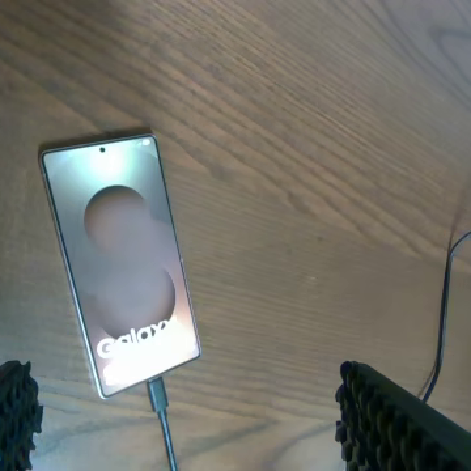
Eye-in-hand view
Input: Can you tell whether the phone is broader than 30mm? Reply YES or NO.
Output: YES
Input: Quick question, how long is the phone?
Output: 159mm
Input: What is the depth value of the phone?
Output: 269mm
